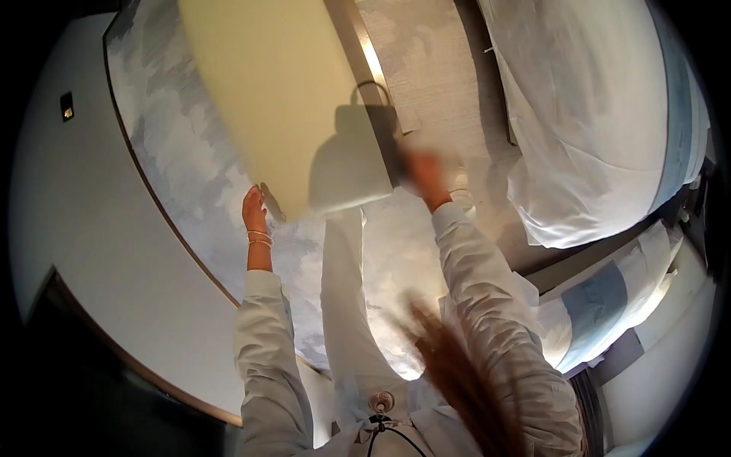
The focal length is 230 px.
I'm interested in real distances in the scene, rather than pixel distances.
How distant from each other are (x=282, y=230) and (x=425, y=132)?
725 millimetres

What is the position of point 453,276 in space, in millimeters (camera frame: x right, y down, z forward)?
(128, 77, 322)

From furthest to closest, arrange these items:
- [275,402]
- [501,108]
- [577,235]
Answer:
[501,108]
[577,235]
[275,402]

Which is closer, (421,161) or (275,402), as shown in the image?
(275,402)

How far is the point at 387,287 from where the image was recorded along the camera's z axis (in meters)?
1.248

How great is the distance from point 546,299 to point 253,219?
1138 millimetres

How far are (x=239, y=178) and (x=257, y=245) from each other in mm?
642

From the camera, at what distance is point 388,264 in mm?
1144

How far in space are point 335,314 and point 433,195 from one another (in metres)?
0.362

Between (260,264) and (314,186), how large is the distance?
0.709 feet

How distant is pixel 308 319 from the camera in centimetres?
138.5

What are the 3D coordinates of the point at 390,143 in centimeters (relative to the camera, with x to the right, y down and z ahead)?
(5.1, -17.6, 48.5)

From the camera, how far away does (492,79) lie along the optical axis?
645 mm

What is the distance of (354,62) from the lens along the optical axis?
1.249 feet

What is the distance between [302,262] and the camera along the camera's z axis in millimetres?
1129

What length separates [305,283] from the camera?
1.214 metres

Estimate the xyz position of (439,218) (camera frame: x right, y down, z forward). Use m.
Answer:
(0.125, -0.010, 0.391)

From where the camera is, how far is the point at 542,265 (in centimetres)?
90.3

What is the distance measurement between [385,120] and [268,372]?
50.9cm

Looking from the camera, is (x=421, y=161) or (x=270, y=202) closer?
(x=421, y=161)

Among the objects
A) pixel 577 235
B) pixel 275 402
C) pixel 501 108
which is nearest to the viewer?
pixel 275 402

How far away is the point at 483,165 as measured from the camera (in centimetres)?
84.5

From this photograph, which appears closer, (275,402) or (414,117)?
(275,402)
